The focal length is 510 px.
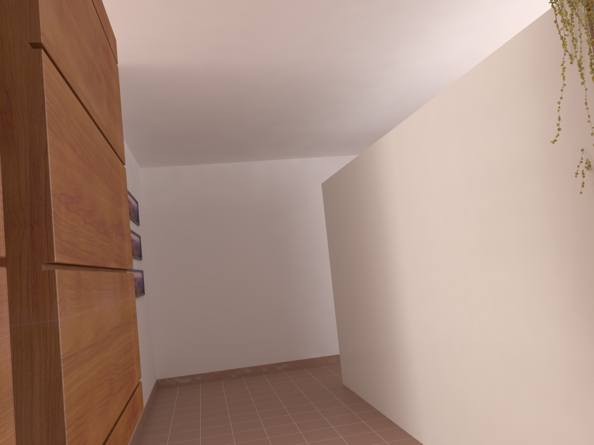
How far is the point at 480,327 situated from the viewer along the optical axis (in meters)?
2.45

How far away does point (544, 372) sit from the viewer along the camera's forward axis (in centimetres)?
200

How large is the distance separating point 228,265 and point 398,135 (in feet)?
10.9

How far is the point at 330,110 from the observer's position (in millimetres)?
4437

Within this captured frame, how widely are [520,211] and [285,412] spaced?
2.91 metres

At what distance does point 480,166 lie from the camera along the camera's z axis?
2328 mm

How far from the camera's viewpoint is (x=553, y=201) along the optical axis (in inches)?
73.6

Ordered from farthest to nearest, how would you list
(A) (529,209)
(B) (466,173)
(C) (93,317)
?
(B) (466,173)
(A) (529,209)
(C) (93,317)

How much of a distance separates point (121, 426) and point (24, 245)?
2.02 ft

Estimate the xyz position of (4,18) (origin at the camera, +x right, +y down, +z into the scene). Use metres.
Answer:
(-0.45, -0.31, 0.79)

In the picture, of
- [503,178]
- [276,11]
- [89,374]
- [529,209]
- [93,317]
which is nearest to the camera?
[89,374]

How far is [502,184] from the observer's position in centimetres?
217

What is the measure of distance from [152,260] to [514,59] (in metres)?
4.70

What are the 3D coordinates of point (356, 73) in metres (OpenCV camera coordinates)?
(0.42, -1.05, 3.62)

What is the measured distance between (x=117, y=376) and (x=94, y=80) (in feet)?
2.30

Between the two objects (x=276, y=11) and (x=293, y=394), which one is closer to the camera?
(x=276, y=11)

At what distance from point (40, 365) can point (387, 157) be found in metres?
2.92

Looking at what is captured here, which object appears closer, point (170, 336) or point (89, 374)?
point (89, 374)

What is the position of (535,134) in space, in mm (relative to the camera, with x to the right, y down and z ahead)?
(898, -333, 1936)

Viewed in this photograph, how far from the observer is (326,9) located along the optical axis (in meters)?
2.67

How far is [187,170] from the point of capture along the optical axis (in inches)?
237

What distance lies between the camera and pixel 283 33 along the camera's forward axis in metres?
2.89

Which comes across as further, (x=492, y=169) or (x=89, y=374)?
(x=492, y=169)
